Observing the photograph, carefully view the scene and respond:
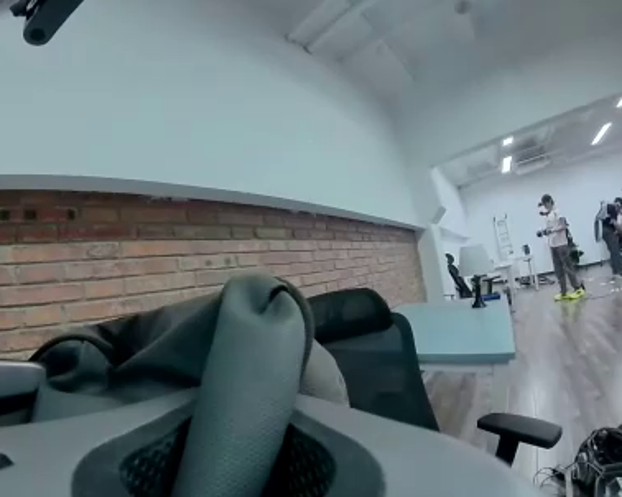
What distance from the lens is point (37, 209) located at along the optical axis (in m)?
0.412

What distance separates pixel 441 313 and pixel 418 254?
141.2cm

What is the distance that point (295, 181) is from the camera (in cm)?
109.2

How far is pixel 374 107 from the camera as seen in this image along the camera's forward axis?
2420 millimetres

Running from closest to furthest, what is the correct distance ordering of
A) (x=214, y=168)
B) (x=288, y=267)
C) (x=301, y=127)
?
(x=214, y=168)
(x=288, y=267)
(x=301, y=127)

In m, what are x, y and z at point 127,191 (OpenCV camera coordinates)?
(-0.525, -0.180, 0.592)

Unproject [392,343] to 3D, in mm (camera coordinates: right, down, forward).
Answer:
(297, 325, 860)

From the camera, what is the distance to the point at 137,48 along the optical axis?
628mm

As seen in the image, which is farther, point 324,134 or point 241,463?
point 324,134

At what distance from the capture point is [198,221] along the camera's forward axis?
81.5 cm

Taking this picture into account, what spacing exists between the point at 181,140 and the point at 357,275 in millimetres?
1232

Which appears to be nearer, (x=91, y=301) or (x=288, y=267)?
(x=91, y=301)

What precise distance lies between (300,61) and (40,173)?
1.681m

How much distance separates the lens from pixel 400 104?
2.749m

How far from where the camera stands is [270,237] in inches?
42.12

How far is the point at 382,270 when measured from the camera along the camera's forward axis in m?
1.874

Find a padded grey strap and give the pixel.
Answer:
[239,364]

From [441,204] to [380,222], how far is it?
45.65 inches
